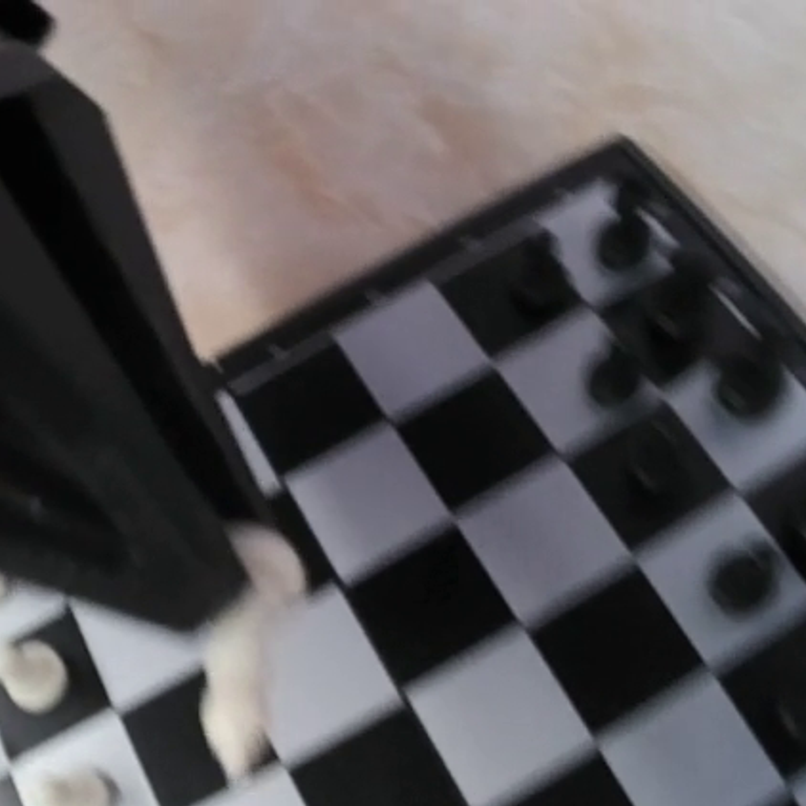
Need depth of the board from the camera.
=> 21.7 cm
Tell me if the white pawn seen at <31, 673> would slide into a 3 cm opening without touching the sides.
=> Yes
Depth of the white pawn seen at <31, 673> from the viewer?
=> 23.2 cm
